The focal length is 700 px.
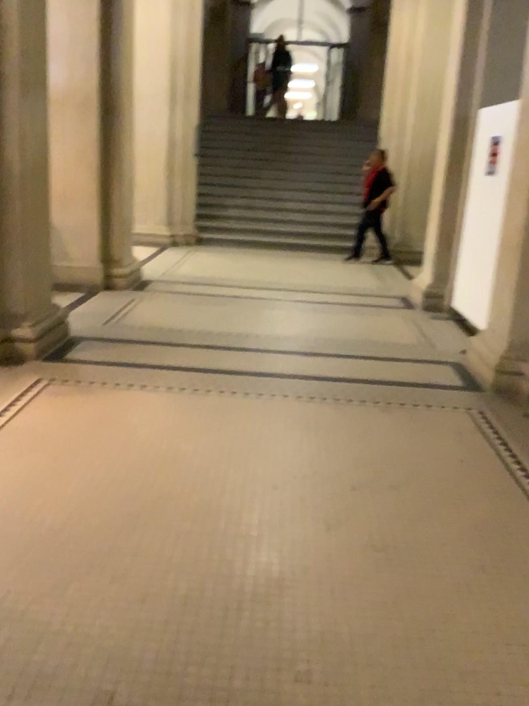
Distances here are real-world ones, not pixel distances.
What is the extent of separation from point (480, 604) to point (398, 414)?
6.24 feet

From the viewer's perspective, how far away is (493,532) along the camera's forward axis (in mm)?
2870

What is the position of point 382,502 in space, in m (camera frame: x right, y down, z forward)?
(0.51, 0.65, 3.07)

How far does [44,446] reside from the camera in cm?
340

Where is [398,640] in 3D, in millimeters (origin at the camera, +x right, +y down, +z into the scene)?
(415, 889, 2198)

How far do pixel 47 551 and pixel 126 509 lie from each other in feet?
1.30

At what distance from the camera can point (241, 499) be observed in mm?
3027

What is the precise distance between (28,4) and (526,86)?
3112 millimetres

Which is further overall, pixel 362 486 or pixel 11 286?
pixel 11 286

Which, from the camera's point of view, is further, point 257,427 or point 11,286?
point 11,286

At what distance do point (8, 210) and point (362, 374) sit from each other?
2.56 meters

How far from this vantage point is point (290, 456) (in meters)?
3.49

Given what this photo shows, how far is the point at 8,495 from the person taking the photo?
2.91 m

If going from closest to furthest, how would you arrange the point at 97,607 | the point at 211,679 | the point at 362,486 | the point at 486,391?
the point at 211,679, the point at 97,607, the point at 362,486, the point at 486,391

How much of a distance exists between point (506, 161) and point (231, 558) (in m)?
3.18

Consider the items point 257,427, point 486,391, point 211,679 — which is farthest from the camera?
point 486,391

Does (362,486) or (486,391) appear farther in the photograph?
(486,391)

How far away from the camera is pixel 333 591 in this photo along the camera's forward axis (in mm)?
2437

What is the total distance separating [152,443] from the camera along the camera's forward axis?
3.55m

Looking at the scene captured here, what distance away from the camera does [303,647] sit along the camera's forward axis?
2.14 metres

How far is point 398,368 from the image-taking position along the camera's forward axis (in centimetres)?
499

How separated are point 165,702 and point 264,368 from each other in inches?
118

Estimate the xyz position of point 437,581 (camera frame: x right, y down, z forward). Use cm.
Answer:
(62, 81, 252)
